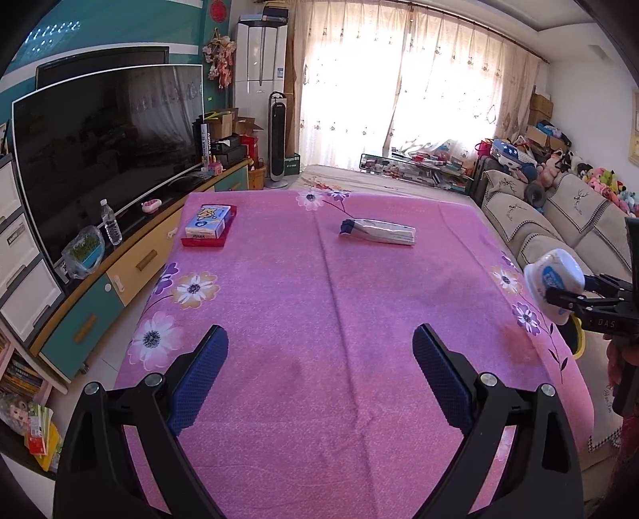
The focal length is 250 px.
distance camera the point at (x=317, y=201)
17.3 in
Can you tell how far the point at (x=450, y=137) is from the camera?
88.5 in
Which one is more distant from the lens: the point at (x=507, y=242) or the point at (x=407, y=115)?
the point at (x=407, y=115)
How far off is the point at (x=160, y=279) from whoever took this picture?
11.2 in
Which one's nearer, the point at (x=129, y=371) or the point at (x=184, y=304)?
the point at (x=129, y=371)
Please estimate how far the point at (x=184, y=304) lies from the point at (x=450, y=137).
118.4 in
